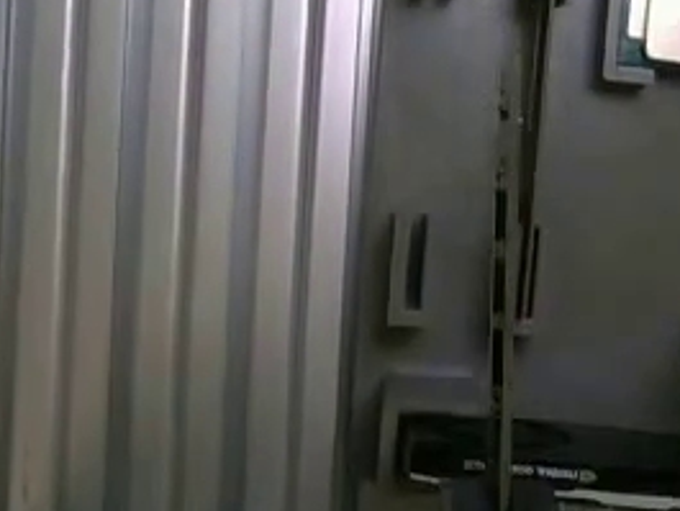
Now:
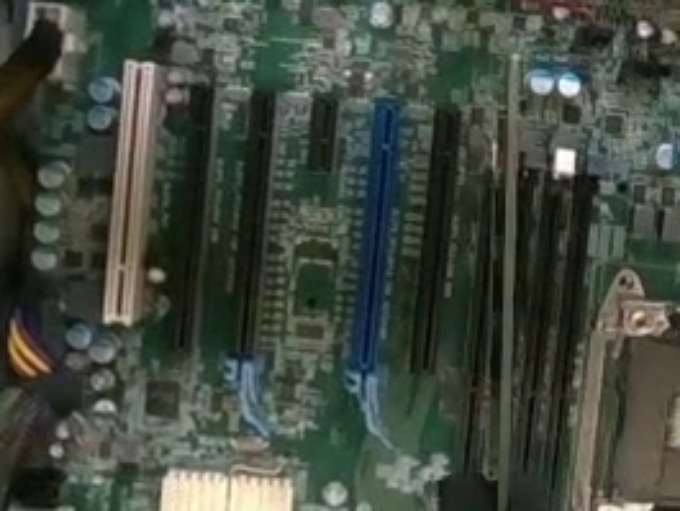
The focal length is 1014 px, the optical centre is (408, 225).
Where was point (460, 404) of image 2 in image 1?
out of view
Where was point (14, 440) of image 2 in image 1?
out of view
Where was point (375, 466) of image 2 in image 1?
out of view
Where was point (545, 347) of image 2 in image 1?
out of view
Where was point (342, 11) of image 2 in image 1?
out of view
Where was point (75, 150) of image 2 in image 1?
out of view
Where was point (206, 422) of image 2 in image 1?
out of view
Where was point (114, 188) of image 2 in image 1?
out of view
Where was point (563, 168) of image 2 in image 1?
out of view
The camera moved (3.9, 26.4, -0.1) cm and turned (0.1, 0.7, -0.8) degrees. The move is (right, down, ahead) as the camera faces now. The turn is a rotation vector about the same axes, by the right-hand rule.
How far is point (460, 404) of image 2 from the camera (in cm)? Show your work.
Same point in image 1: out of view, so can't triangulate
Depth by eye ≈ 35.4 cm
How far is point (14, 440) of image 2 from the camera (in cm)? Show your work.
Same point in image 1: out of view, so can't triangulate
Depth by eye ≈ 27.1 cm
